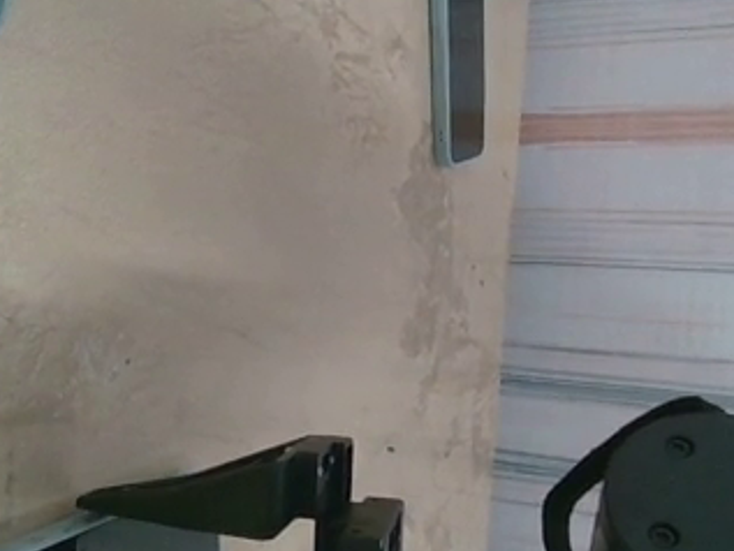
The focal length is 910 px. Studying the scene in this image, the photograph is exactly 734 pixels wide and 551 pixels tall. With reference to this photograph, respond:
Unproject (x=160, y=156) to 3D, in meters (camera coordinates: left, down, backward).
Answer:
(0.075, -0.043, -0.325)

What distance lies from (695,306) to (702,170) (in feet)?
0.369

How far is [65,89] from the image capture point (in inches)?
11.05

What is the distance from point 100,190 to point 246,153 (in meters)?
0.092

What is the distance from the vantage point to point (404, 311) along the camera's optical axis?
54.4 centimetres

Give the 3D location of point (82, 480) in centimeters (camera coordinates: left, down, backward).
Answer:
(9.5, 6.8, -29.4)

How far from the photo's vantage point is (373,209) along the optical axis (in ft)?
1.631

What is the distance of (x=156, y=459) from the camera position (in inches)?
13.04

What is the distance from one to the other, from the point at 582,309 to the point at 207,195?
0.503 m

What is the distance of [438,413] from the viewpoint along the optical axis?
61.1cm

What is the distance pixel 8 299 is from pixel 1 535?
0.071 meters

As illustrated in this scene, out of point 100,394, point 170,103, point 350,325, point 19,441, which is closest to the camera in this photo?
point 19,441

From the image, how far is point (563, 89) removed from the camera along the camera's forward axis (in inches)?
31.77

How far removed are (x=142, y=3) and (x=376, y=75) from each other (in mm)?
198

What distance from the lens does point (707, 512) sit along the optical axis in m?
0.205

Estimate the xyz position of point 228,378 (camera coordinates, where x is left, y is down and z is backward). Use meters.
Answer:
(0.058, 0.043, -0.372)

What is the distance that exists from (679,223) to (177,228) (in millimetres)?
538

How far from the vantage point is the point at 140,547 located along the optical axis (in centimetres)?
31.2

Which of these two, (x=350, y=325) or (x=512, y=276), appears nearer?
(x=350, y=325)

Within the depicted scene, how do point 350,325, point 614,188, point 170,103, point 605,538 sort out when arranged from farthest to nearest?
point 614,188 > point 350,325 > point 170,103 > point 605,538

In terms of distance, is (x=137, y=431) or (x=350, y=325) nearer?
(x=137, y=431)

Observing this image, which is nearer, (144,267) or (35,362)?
(35,362)

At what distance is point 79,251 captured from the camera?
0.289 m
